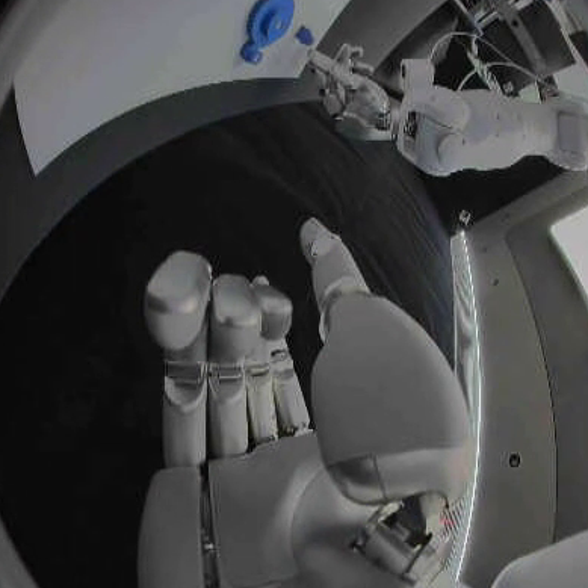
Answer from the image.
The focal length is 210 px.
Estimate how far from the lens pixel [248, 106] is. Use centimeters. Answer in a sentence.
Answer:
From the lens, pixel [248, 106] is about 28.2 centimeters away.
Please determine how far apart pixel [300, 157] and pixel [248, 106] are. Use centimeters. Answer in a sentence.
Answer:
Pixel [300, 157] and pixel [248, 106] sit about 71.7 centimeters from each other.
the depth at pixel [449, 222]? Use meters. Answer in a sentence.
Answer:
Seen from the camera, pixel [449, 222] lies at a depth of 2.294 meters.
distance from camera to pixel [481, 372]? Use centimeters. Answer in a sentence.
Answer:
Pixel [481, 372] is at a depth of 118.7 centimeters.
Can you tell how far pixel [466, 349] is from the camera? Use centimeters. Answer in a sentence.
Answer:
Along the camera's viewing axis, pixel [466, 349] is 141.7 centimeters out.
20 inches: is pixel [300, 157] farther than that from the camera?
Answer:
yes
